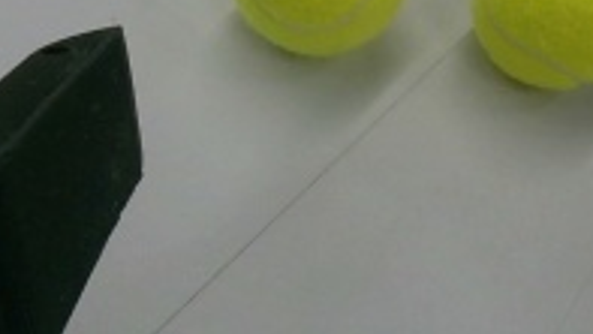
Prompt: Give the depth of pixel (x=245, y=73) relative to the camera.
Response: about 246mm

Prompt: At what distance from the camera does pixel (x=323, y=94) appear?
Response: about 245mm

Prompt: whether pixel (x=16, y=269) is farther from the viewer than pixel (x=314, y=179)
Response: no

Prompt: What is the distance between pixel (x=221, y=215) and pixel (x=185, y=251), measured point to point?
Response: about 16mm

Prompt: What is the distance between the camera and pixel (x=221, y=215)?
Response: about 214mm

